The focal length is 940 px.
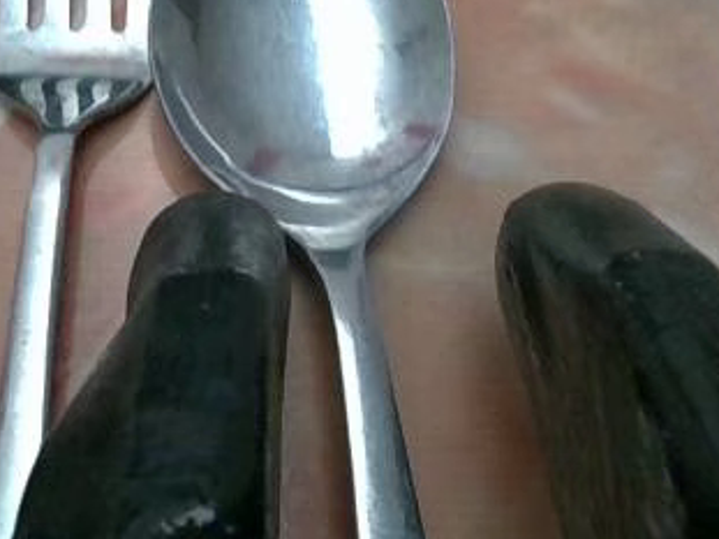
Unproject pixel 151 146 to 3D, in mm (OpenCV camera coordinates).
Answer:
(-27, -16, 121)

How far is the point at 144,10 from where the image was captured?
0.130m

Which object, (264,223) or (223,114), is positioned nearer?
(264,223)

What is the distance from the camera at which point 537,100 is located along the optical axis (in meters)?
0.135

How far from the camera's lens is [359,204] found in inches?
4.71

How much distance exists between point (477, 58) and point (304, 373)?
0.054m

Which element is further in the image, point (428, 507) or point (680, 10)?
point (680, 10)

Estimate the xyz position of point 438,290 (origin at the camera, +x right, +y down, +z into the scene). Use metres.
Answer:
(0.009, 0.002, 0.116)

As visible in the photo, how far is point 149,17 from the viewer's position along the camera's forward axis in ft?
0.426

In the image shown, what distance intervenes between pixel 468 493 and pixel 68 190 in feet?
0.191

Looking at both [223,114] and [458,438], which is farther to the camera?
[223,114]

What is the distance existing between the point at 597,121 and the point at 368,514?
0.069m

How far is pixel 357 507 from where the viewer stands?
0.095 m

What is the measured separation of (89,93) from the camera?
0.119m

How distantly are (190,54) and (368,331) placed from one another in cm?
4.9

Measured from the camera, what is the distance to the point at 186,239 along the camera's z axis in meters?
0.087

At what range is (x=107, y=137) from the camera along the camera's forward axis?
0.121 m

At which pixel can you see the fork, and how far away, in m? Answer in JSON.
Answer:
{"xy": [49, 176], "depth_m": 0.110}
